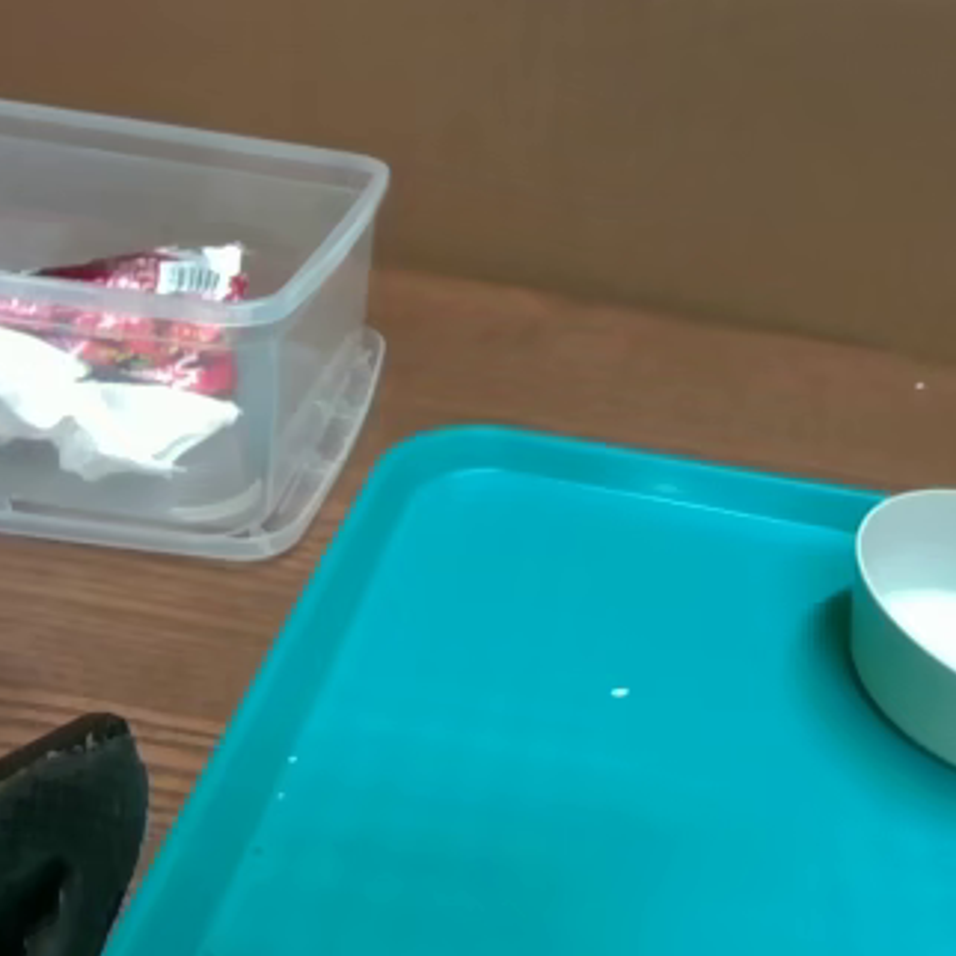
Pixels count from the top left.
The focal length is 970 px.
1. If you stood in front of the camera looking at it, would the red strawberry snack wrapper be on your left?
no
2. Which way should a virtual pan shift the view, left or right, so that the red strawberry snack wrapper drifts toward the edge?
right
